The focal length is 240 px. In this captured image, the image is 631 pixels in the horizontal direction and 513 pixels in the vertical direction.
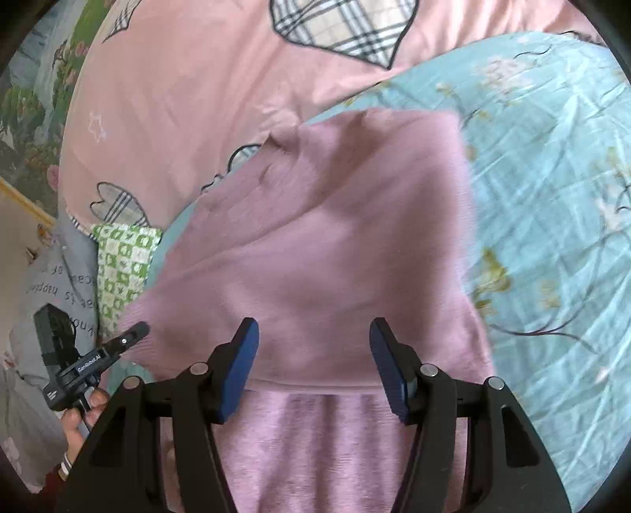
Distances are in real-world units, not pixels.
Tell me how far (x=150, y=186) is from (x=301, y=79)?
0.34 metres

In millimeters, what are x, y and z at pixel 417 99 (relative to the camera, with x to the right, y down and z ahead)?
(104, -164, 193)

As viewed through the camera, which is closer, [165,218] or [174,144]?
[174,144]

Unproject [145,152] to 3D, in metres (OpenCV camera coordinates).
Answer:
(-0.285, -0.181, 0.308)

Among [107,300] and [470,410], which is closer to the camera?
[470,410]

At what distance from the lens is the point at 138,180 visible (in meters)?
0.36

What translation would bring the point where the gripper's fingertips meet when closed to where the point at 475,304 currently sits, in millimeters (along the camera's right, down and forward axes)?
(104, -8, 4)

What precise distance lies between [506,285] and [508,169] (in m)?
0.10

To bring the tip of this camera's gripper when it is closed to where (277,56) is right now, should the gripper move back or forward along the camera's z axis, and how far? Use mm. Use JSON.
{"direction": "forward", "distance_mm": 90}

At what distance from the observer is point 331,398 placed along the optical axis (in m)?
0.14

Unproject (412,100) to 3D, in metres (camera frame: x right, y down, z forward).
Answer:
(0.101, -0.165, 0.197)

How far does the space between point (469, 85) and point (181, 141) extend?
0.39 metres

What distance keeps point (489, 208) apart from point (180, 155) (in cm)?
41.7

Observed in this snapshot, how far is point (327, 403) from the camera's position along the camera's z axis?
14.4cm

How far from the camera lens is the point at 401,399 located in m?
0.07

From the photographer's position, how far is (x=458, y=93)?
16.4cm

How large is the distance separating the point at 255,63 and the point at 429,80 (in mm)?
207

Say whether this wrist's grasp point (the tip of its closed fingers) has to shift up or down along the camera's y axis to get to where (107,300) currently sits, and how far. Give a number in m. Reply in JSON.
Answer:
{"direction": "down", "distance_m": 0.069}

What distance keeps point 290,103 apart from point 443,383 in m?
0.34

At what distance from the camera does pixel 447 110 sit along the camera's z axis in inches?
6.64

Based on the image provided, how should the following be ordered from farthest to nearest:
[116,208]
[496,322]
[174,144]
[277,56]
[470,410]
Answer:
[116,208], [174,144], [277,56], [496,322], [470,410]

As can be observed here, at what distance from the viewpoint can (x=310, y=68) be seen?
238 mm

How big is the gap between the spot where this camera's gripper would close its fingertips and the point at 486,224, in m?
0.14

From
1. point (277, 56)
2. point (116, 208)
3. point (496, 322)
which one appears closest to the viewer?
point (496, 322)

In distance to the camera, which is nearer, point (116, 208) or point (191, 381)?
point (191, 381)

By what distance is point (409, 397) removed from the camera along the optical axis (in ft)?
0.21

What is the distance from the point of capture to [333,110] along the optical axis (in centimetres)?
26.9
